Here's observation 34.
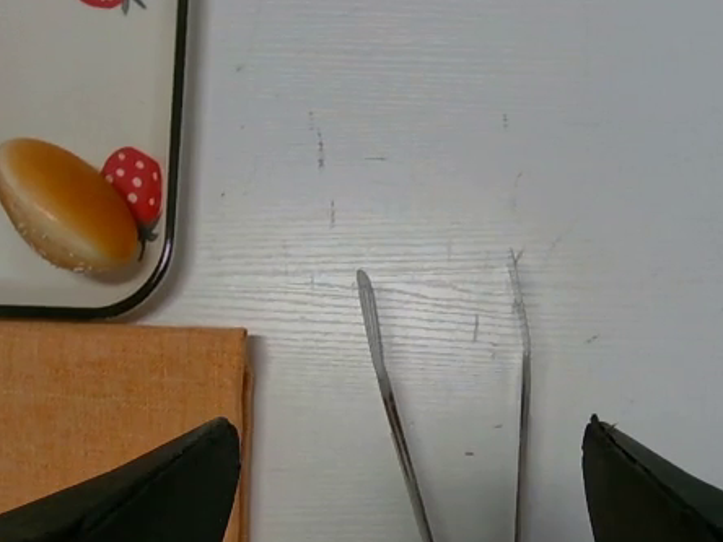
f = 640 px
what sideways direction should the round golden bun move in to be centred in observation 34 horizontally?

right

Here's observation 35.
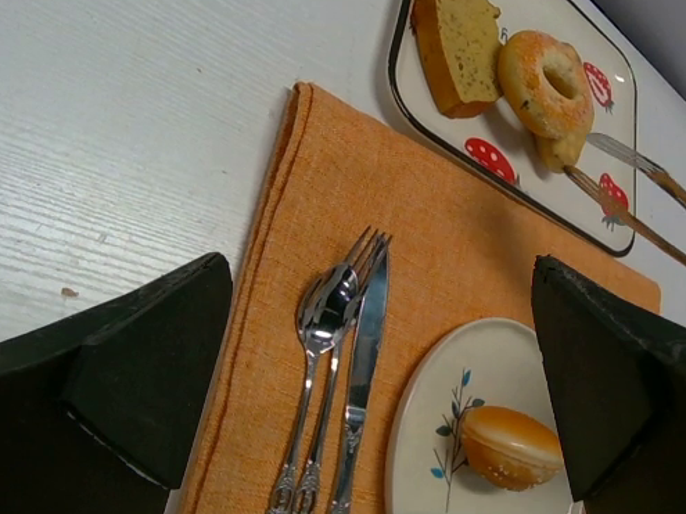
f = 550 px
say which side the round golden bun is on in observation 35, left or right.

right

